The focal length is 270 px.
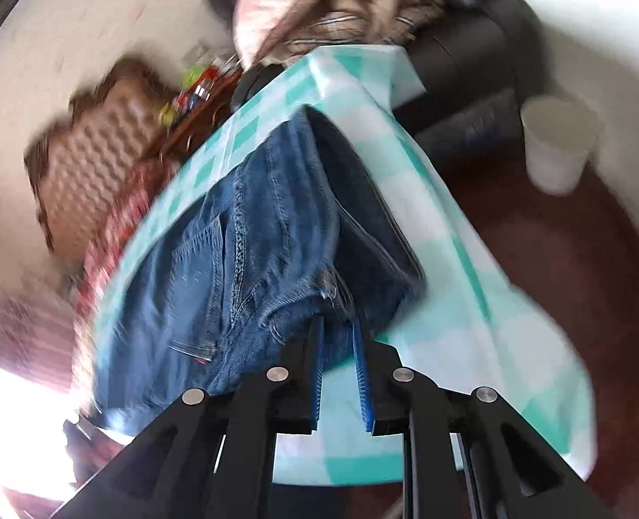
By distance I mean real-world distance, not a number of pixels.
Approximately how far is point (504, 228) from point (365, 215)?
756mm

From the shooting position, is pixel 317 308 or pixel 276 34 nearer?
pixel 317 308

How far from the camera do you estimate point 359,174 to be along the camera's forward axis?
173 millimetres

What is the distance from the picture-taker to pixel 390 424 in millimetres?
62

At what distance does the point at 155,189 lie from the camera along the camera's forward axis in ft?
3.91

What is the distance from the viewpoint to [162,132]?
131.1 cm

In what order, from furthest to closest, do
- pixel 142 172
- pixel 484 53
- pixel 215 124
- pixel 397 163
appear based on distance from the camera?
1. pixel 142 172
2. pixel 215 124
3. pixel 484 53
4. pixel 397 163

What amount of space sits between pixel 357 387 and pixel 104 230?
1956 millimetres

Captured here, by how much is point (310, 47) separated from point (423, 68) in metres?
0.27

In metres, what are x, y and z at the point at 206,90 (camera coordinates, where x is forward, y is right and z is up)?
(1.011, -0.547, 0.791)

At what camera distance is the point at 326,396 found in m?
0.15

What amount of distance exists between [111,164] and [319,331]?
2032 millimetres

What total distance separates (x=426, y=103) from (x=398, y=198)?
0.56 meters

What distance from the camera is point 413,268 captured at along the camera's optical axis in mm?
134

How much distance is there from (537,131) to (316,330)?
2.790 feet

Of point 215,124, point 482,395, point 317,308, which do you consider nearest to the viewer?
point 482,395

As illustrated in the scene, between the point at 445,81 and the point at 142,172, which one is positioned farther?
the point at 142,172

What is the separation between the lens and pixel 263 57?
1.739 ft

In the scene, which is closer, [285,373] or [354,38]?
[285,373]

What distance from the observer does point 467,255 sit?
13.6 cm

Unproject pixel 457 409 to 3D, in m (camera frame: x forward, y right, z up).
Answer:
(0.063, 0.040, -0.045)

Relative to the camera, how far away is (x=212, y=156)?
0.44 metres

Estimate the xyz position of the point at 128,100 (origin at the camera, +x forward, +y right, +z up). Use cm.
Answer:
(106.2, -112.3, 90.5)
